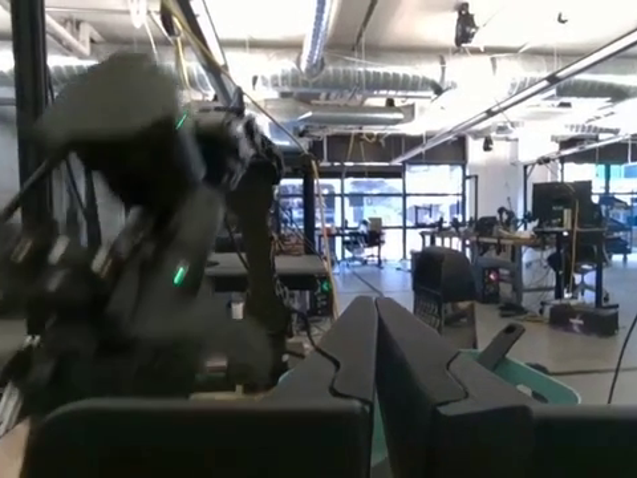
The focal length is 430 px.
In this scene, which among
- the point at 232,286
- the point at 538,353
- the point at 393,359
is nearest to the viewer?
the point at 393,359

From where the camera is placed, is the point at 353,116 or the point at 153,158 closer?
the point at 153,158

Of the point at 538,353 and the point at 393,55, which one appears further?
the point at 393,55

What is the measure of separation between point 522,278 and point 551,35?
240.4 cm

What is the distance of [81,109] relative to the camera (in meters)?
0.227

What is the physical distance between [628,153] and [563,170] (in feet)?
2.785

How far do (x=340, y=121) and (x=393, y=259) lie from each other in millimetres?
1802

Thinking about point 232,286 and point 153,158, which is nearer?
point 153,158

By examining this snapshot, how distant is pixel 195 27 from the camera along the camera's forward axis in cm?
303.9

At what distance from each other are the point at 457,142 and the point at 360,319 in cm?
569.4

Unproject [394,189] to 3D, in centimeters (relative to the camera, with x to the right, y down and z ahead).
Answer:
(96.5, -62.4, 539.0)

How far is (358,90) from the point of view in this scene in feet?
14.134

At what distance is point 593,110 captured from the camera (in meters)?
5.017

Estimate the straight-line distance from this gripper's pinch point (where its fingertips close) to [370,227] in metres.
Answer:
5.250

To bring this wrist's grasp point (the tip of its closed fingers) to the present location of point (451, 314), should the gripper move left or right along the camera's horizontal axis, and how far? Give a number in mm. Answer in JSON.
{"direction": "right", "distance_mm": 176}

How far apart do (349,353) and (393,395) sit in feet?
0.056

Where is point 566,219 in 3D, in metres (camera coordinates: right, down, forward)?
(2.275, -0.177, 3.840)

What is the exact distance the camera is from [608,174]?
16.680 ft

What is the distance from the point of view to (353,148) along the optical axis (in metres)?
5.454

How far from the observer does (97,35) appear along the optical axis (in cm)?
404.6

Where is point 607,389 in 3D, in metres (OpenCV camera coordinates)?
(1.781, 0.928, 2.550)

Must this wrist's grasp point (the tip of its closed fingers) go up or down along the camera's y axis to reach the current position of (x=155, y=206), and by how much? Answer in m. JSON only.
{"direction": "up", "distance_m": 0.038}

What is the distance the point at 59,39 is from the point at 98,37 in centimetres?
39.8

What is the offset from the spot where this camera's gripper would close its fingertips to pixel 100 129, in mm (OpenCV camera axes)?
(-123, -73, 109)

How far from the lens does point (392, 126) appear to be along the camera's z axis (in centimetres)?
532.4

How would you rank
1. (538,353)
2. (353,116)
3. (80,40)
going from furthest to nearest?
(353,116), (80,40), (538,353)

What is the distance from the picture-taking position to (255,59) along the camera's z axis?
4.163 m
